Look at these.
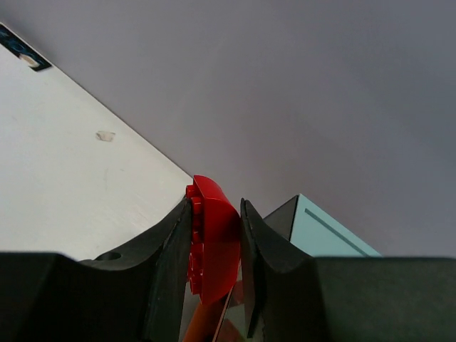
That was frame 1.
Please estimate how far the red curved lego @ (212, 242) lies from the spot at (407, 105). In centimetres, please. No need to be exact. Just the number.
31
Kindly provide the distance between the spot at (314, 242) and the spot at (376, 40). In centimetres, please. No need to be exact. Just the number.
23
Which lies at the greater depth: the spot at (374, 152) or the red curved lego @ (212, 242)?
spot at (374, 152)
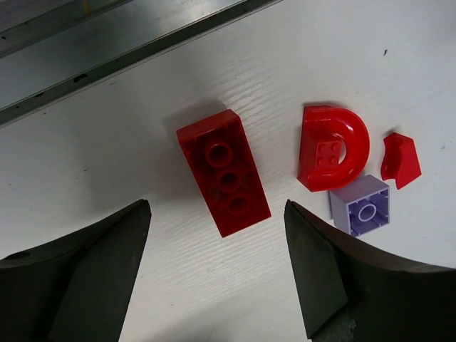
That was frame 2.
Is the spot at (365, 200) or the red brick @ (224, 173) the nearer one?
red brick @ (224, 173)
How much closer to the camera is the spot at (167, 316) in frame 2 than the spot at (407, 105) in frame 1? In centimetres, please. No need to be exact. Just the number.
12
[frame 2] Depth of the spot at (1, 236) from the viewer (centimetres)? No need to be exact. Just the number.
15
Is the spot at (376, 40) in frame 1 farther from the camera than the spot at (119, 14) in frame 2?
yep
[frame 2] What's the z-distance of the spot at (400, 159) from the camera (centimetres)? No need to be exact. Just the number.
18
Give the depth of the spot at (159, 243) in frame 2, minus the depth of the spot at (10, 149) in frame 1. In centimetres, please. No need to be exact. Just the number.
-19
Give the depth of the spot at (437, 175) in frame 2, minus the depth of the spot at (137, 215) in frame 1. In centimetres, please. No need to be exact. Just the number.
-20
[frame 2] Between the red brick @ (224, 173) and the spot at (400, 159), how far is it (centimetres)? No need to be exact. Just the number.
12
